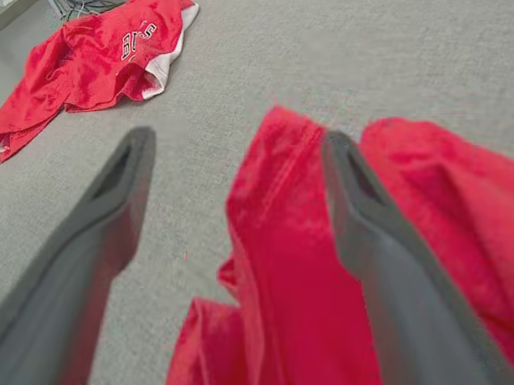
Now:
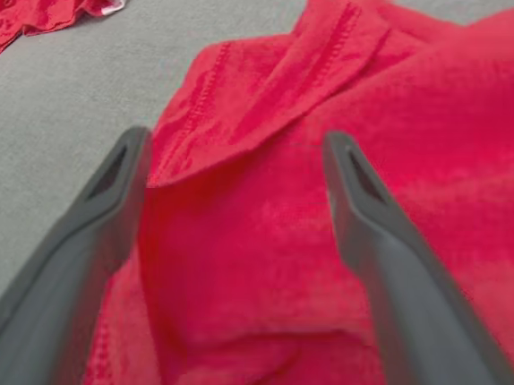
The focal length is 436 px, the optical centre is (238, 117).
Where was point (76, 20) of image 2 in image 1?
[117, 102]
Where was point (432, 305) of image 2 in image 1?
on the gripper
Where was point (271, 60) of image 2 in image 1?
hidden
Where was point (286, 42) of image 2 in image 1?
hidden
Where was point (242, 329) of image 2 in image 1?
out of view
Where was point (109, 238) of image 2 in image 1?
on the gripper
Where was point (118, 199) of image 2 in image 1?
on the gripper
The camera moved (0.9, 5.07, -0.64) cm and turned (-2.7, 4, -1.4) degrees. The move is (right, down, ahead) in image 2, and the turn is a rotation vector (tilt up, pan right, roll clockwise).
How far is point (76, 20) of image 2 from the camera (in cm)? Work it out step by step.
Same point in image 1: (117, 102)
Lens distortion: small
Corrected for the turn = (117, 102) rotated by (2.7, -4, 1.4) degrees = (84, 77)
Shift in y = 77 - 20 = 57 px
Pixels from centre = 77 - 117 = -40 px
Depth = (focal length * move down - pixels from centre * move ahead) / shift = (436 * 5.07 - (-40) * (-0.64)) / 57 = (2210.52 - 25.6) / 57 = 2184.92 / 57 = 38.3 cm
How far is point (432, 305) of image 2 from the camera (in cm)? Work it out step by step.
Same point in image 1: it moves with the camera, so can't triangulate
Depth: about 6.4 cm
